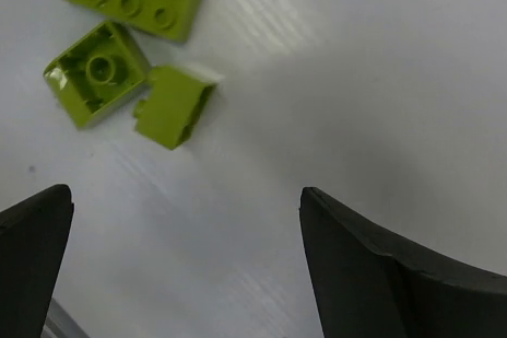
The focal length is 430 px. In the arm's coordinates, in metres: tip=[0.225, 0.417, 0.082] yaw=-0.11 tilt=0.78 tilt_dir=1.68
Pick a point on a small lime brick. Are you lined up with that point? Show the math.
Small lime brick: pixel (167, 116)
Going straight down, the gripper lands at: (216, 167)
Offset right in the image: about -0.015 m
Offset up in the image: about 0.026 m
Image right, in the arm's axes = (cos(yaw), sin(yaw)) = (cos(-0.11), sin(-0.11)) = (0.994, -0.110)
Image up, in the arm's axes = (-sin(yaw), cos(yaw)) = (0.110, 0.994)
Move = offset right * image right + offset up * image up = -0.015 * (0.994, -0.110) + 0.026 * (0.110, 0.994) = (-0.012, 0.027) m
Goal = tip + move = (0.225, 0.417) + (-0.012, 0.027) = (0.213, 0.444) m
Length of the move = sqrt((-0.012)^2 + 0.027^2) = 0.030 m
Lined up (within 0.02 m)? 0.030 >= 0.02, so no
